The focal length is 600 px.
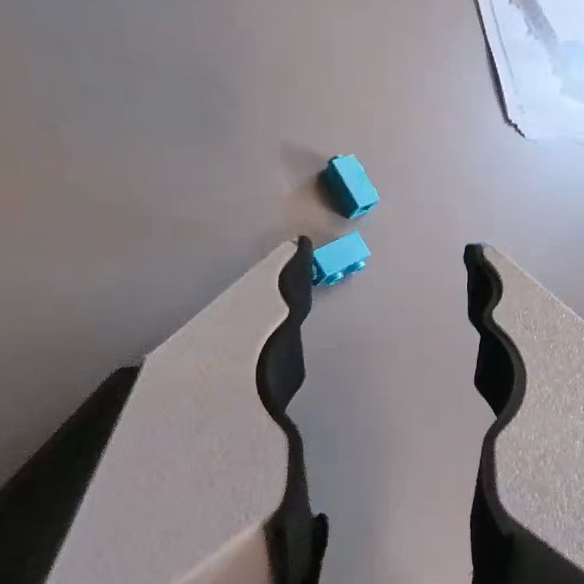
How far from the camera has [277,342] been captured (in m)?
0.10

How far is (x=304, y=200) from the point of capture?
17.7 cm

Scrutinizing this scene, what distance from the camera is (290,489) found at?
0.245 feet

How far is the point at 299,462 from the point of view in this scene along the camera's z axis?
0.259 feet

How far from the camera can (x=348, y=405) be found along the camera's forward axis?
0.520ft

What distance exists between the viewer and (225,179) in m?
0.17

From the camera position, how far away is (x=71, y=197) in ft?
0.52

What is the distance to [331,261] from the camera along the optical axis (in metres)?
0.16

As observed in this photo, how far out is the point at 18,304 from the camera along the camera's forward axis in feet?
0.47
